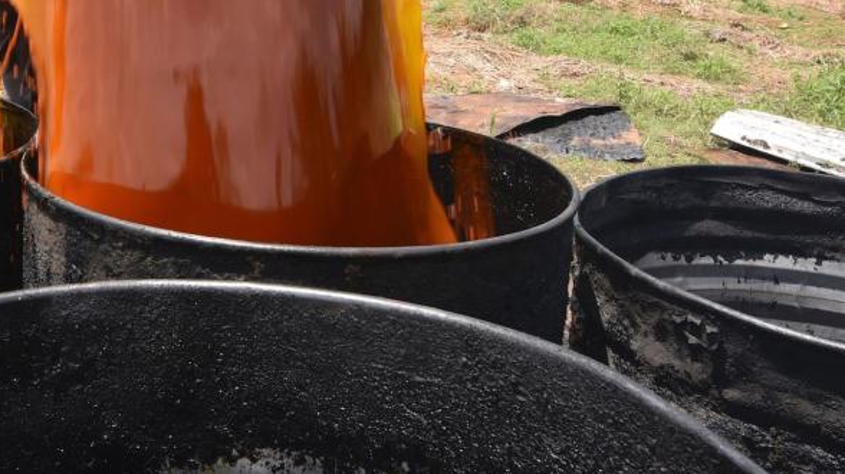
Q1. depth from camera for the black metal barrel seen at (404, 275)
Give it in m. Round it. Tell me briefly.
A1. Approximately 1.18 meters.

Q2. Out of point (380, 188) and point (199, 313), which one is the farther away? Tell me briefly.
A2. Point (380, 188), it's more distant.

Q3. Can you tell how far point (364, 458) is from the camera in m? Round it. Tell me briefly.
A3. Looks like 1.08 meters.

